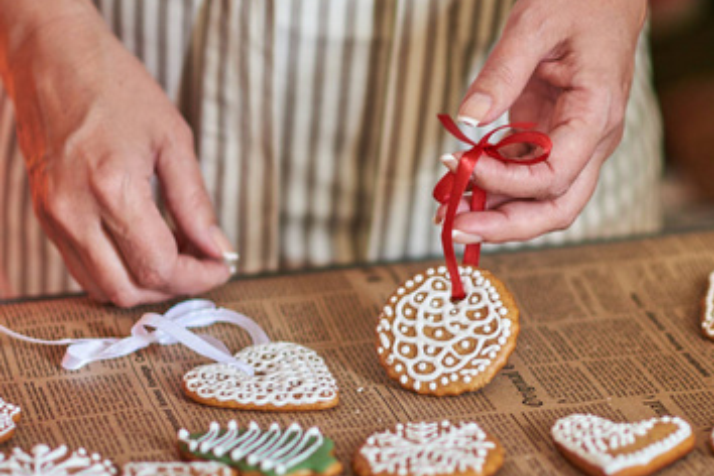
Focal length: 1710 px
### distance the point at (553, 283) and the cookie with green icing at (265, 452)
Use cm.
Roughly 23.3cm

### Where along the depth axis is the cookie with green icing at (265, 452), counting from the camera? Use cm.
Roughly 74.6cm

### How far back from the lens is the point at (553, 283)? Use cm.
Roughly 92.1cm

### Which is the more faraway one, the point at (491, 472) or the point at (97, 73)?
The point at (97, 73)

